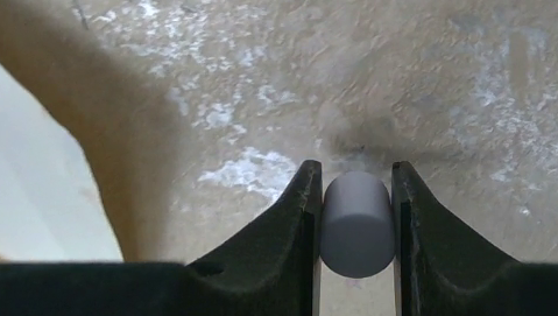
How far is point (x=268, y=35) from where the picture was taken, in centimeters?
~15.0 centimeters
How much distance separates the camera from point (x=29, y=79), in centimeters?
~17.9 centimeters
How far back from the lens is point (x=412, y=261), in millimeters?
~100 millimeters
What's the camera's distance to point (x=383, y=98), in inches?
~5.9 inches
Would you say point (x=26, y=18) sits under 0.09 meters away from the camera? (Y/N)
N
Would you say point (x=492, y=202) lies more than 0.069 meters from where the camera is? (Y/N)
Y
